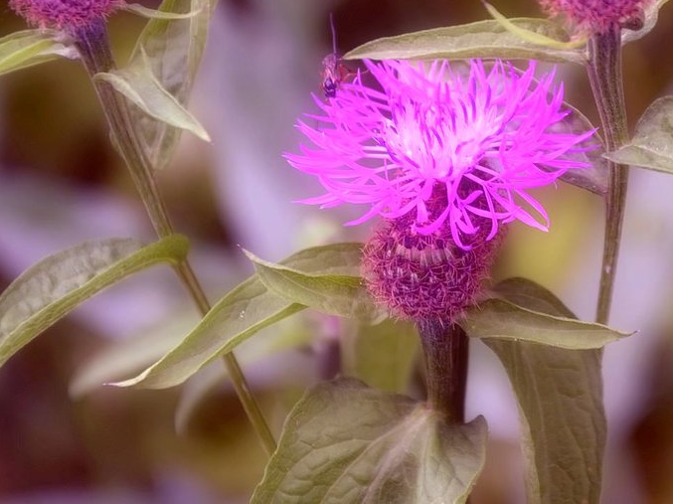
Question: If I drew a straight line from the green leaf seen at (190, 33) to the flower stem seen at (153, 200), how long would it be? Roughly is fine. Write numbers in words.
Answer: Two centimetres

Question: How far away from the viewer does the green leaf seen at (190, 33) sit? Roughly is fine. Write numbers in words.
Answer: Twenty centimetres

Question: Camera distance of the flower stem seen at (153, 200)? Roughly is fine. Write numbers in words.
Answer: Twenty centimetres

